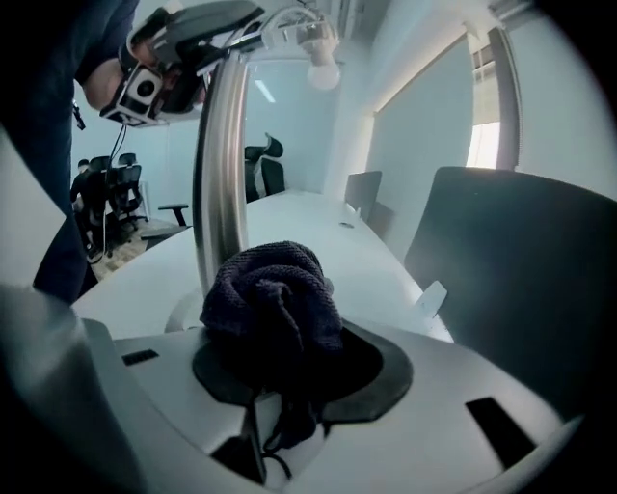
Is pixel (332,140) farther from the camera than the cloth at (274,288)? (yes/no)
yes
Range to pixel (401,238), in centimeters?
From where the picture was taken, pixel (401,238) is about 60.1 cm away.
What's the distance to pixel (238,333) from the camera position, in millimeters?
Relative to the camera, pixel (238,333) sits at a depth of 66 mm.
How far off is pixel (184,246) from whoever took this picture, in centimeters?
The z-distance from the camera to pixel (184,246) is 27.3 cm.
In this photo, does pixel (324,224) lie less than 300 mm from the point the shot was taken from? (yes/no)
no
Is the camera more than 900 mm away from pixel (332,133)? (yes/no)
yes
